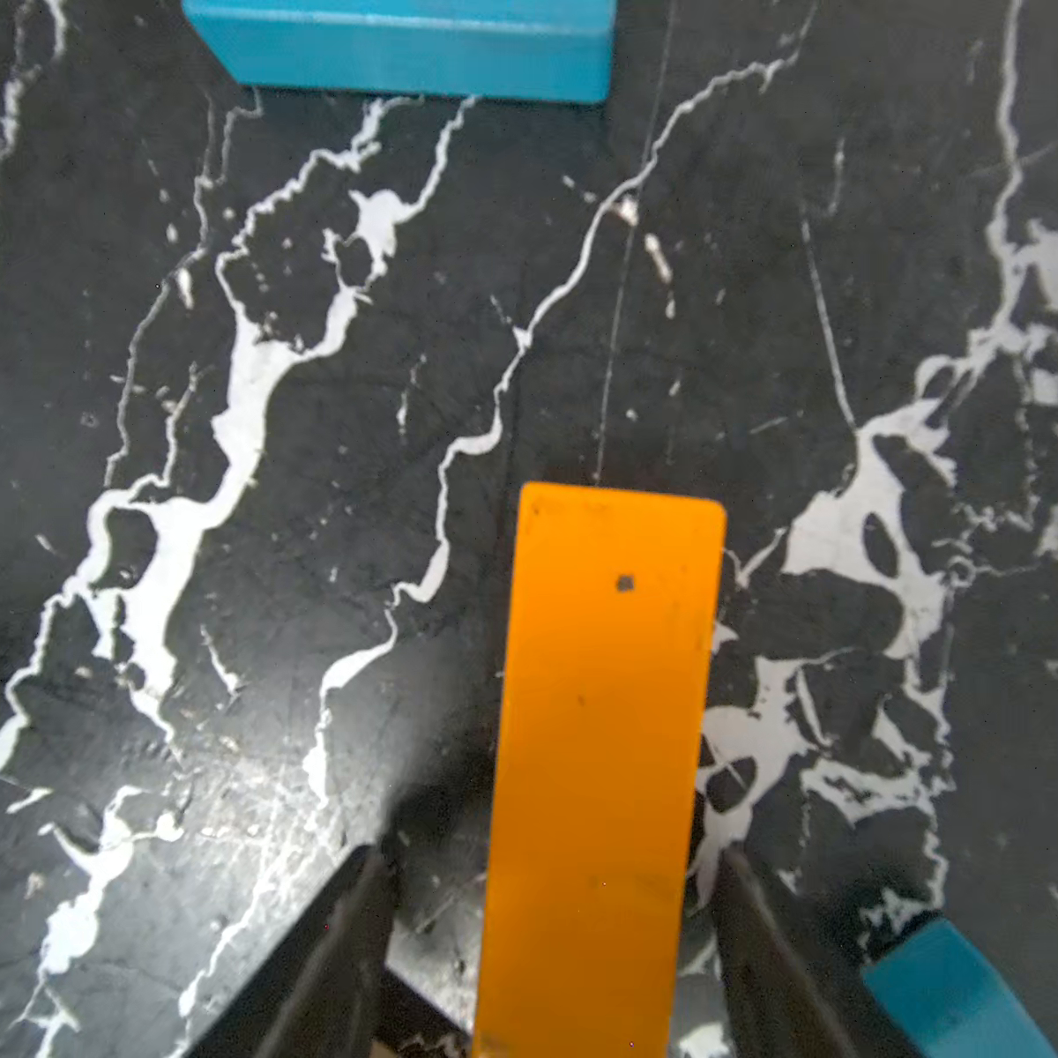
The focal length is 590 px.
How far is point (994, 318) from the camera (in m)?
0.09
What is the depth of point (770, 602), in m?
0.09
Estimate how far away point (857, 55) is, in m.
0.09
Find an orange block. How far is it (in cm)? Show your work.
Location: (615, 556)
Edges: (496, 769), (693, 788)
Apparent size = sqrt((693 - 496)**2 + (788 - 769)**2) = 198 px
True size ~ 2.7 cm
Distance = focal length * true size / apparent size = 590 * 2.7 / 198 = 8.0 cm
